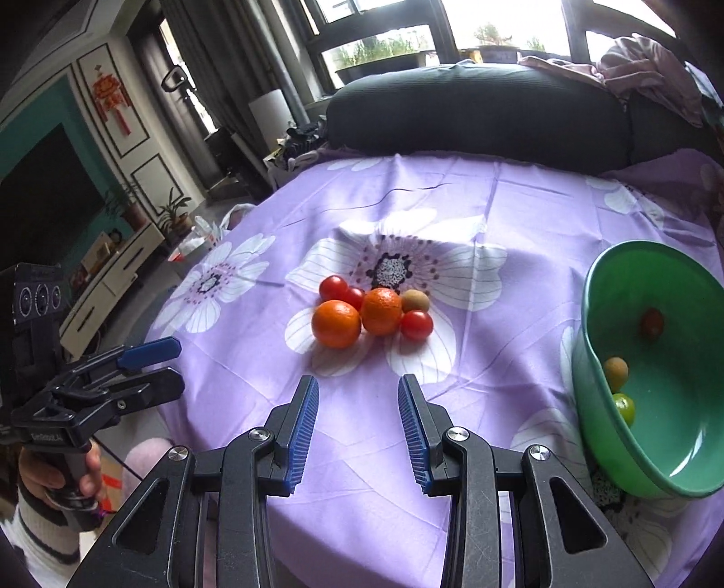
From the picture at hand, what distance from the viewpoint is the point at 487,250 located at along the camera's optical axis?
0.804 feet

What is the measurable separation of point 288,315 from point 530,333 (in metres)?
0.22

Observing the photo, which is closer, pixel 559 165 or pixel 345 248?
pixel 345 248

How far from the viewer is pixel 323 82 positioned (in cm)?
107.1

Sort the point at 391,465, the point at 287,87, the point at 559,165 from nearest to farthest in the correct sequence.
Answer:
the point at 391,465
the point at 559,165
the point at 287,87

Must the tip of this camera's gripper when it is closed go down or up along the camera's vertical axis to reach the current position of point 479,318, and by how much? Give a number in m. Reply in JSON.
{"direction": "up", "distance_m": 0.030}

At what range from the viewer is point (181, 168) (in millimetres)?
1849

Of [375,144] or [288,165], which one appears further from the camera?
[288,165]

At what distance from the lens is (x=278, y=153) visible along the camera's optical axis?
77.8 centimetres

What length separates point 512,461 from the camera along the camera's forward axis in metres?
0.07

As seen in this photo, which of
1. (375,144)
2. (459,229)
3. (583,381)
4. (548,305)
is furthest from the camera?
(375,144)

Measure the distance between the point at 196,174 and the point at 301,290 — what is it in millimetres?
2560

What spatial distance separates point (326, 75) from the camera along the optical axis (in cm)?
104.4

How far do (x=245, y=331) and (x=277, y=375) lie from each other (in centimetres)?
6.7

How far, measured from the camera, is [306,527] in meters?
0.13

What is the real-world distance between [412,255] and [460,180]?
222mm

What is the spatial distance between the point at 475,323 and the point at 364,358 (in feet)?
0.34

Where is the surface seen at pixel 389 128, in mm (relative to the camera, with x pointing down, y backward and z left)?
(-429, -555, -69)

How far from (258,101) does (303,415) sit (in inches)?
51.20

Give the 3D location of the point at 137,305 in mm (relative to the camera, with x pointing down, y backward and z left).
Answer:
(-34, -1416, 1476)

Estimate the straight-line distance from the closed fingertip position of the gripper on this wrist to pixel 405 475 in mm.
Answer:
81

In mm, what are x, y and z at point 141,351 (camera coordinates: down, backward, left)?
(33, -173, 176)

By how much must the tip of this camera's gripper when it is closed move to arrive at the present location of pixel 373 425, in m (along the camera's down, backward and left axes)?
(0.049, -0.065, -0.008)

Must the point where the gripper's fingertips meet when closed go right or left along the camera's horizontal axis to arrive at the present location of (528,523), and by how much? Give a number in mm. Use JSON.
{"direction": "right", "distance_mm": 41}

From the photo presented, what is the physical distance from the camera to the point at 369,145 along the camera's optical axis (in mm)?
609

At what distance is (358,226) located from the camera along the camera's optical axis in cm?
34.3
